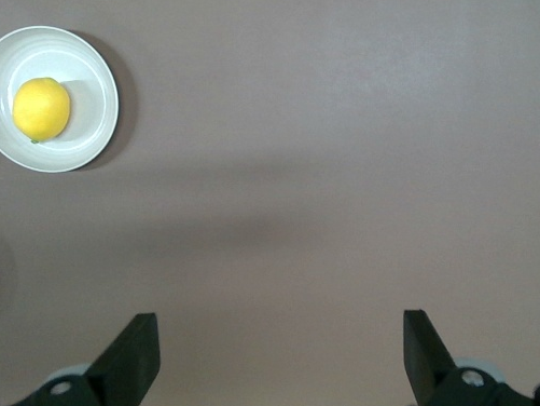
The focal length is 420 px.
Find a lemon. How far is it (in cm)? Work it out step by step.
Position in the image: (42, 100)
Edges: (40, 78), (40, 140)
Span in the image = 140 - 78 = 62 px
Real span ≈ 8.2 cm
Depth = focal length · real span / span in the image = 420 · 8.2 / 62 = 55.5 cm
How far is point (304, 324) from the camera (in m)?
0.617
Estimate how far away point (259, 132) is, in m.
0.586
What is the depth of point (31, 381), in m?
0.637
